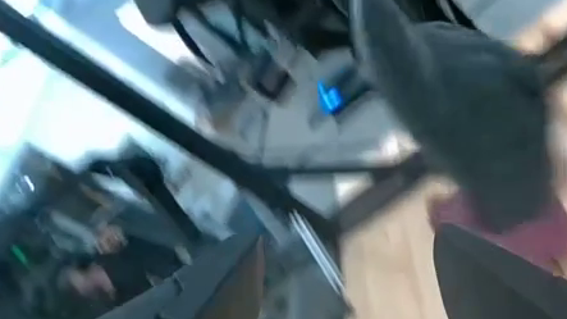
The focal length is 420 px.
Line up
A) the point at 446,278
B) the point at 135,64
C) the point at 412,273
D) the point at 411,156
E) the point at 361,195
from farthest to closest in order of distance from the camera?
the point at 135,64
the point at 361,195
the point at 411,156
the point at 412,273
the point at 446,278

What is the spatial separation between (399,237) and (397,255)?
1.35 inches

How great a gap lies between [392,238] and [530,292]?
662mm

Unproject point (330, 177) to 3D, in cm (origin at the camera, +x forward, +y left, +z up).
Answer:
(72.9, -8.5, -3.2)

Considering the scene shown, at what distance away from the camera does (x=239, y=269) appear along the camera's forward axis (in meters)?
0.08

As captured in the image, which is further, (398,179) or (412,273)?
(398,179)

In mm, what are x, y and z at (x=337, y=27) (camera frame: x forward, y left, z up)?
(330, -43, 105)

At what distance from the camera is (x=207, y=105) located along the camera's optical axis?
17.764ft

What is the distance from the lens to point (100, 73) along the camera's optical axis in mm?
638

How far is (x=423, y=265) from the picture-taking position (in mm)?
612

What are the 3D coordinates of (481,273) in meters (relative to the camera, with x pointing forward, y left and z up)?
(0.078, -0.039, -0.022)

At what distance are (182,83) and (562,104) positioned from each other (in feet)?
16.57

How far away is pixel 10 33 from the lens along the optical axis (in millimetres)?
595

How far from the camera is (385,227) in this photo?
734mm

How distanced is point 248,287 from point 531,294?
0.170 feet

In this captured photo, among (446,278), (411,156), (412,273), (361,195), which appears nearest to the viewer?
(446,278)

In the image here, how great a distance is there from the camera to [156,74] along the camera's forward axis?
16.685 feet

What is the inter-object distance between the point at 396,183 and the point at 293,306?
67.55 inches

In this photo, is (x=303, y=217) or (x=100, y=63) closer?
(x=100, y=63)

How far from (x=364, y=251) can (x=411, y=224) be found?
0.11m

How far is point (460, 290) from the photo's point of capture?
8.8 centimetres

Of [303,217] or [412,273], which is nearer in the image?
[412,273]

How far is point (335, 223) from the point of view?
82.3 cm
